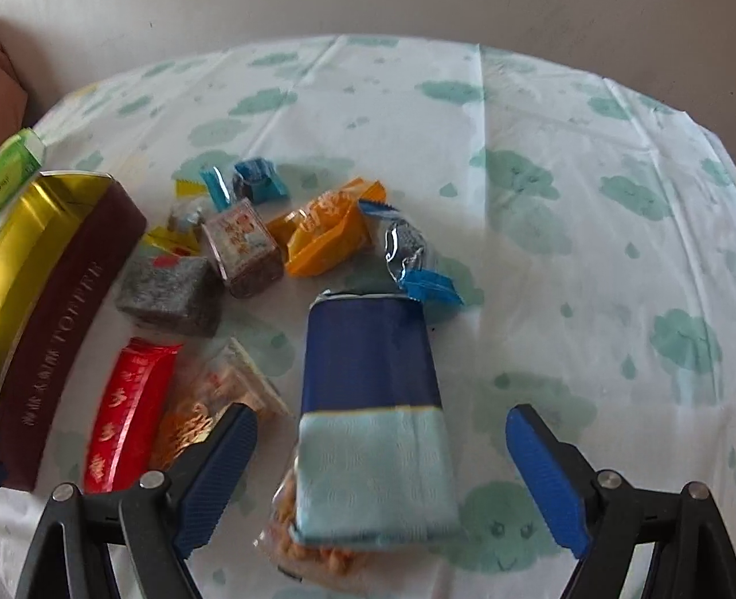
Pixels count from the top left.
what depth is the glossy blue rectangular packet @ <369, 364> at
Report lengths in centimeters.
Roughly 13.8 cm.
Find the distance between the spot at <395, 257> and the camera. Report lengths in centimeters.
Roughly 16.6 cm.
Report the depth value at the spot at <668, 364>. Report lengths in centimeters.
Roughly 14.8 cm.
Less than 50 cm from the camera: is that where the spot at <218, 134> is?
Yes.
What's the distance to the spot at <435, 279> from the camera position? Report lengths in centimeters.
Roughly 16.3 cm.
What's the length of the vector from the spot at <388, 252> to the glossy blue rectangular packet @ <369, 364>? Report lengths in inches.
Roughly 2.3 in.
